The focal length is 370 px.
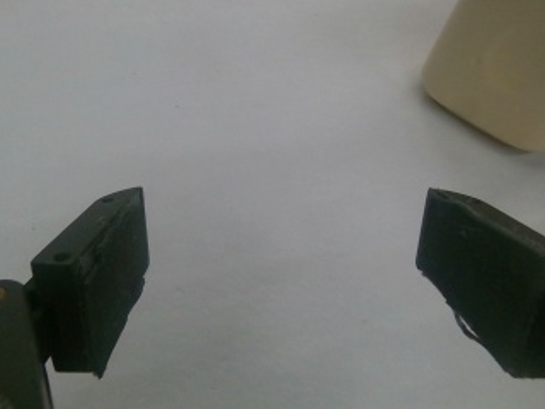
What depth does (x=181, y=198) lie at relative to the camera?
0.16 m

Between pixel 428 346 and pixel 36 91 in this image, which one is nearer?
pixel 428 346

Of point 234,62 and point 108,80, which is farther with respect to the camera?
point 234,62

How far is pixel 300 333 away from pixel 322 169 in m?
0.08

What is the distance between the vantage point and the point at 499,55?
17.9 centimetres

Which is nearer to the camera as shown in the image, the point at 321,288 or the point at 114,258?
the point at 114,258

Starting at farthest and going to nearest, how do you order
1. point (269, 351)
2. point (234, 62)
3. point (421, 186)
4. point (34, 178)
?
1. point (234, 62)
2. point (421, 186)
3. point (34, 178)
4. point (269, 351)

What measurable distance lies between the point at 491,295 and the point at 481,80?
157 mm

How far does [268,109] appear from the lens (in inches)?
8.04

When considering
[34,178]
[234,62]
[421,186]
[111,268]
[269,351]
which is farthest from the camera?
[234,62]

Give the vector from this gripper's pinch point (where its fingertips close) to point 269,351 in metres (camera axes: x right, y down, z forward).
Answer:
(-0.003, 0.047, 0.020)

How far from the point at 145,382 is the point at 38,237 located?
0.244ft

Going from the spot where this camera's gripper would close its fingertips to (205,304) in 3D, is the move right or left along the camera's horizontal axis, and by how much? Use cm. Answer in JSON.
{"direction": "left", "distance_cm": 2.7}

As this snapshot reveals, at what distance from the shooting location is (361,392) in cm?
13.0

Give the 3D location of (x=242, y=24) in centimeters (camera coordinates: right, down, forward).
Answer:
(-2.1, -12.2, 24.8)

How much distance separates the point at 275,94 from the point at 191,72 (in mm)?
51

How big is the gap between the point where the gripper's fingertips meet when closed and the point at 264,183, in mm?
65

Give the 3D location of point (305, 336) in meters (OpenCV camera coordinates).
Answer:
(0.012, 0.049, 0.138)

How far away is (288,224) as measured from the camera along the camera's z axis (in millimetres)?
165

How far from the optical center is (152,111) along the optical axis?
192 millimetres

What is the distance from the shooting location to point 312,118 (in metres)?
0.20

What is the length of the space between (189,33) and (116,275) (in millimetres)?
206

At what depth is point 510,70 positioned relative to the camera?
0.18 m

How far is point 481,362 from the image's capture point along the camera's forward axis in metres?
0.14

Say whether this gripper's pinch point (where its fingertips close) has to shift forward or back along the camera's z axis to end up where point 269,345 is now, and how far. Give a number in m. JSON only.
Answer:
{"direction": "forward", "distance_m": 0.022}

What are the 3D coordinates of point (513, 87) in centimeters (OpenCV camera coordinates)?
(11.4, -5.5, 18.3)

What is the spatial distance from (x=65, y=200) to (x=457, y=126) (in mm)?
209
